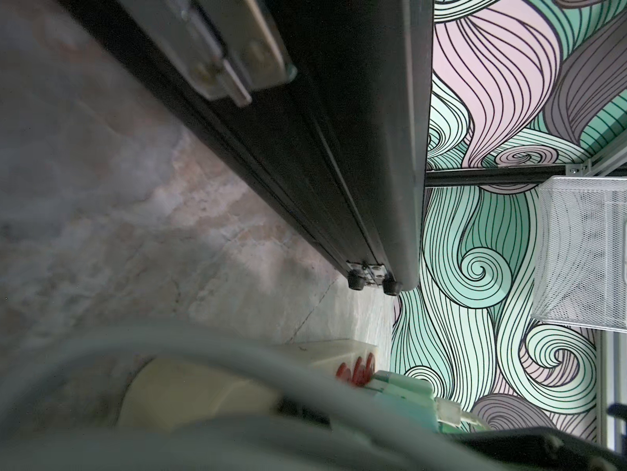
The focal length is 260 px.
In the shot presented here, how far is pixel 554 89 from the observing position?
0.42m

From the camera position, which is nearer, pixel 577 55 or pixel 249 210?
pixel 249 210

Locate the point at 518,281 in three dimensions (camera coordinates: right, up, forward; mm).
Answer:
(469, -99, 621)

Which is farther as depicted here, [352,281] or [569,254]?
[569,254]

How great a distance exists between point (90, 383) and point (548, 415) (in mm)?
812

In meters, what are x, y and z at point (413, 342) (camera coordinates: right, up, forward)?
(0.254, -0.257, 0.679)

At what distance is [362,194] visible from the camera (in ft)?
0.29

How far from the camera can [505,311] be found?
2.040 ft

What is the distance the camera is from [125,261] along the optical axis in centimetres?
6.7

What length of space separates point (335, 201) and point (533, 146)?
2.175 feet

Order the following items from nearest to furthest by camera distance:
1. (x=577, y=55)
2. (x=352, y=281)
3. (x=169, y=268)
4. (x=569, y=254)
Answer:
(x=169, y=268) → (x=352, y=281) → (x=577, y=55) → (x=569, y=254)

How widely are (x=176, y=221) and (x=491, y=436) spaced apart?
0.472 feet

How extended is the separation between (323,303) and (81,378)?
0.15 meters

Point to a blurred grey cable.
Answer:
[138,338]

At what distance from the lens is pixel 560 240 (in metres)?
0.53

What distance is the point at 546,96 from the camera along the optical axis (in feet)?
1.43

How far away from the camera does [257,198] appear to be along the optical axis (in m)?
0.12

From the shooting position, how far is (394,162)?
7.1 cm
